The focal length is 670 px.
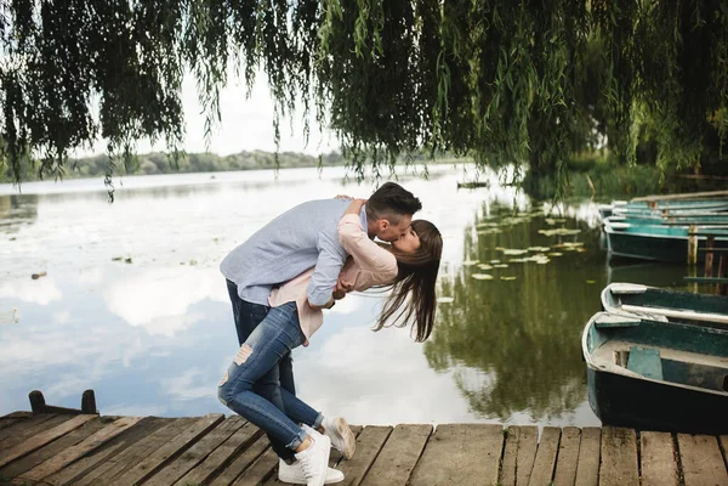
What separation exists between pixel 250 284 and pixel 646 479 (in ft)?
5.76

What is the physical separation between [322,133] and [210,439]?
1644 millimetres

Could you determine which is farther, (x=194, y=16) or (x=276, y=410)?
(x=194, y=16)

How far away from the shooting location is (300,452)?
8.18 feet

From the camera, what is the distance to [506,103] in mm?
2846

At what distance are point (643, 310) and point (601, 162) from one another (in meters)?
20.6

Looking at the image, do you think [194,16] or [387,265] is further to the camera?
[194,16]

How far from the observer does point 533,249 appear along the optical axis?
1213cm

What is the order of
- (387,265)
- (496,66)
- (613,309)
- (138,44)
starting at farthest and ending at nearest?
(613,309)
(138,44)
(496,66)
(387,265)

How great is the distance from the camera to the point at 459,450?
3014mm

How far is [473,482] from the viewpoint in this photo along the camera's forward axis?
269 centimetres

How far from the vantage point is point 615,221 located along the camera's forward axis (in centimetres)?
1163

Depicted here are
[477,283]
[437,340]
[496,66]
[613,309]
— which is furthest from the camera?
[477,283]

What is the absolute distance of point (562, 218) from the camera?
1703 centimetres

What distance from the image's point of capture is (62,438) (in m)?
3.50

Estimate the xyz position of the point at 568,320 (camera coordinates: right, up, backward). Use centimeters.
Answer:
(229, -86, -746)

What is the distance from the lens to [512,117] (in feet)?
9.45

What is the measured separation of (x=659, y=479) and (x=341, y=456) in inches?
51.9

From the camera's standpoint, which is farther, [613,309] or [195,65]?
[613,309]

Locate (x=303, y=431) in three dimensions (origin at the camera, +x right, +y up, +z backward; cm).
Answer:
(-23, -71, -251)

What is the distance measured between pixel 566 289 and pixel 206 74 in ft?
22.3

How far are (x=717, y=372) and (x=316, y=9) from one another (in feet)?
11.0

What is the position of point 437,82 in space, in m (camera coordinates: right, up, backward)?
(0.35, 0.77, -3.18)
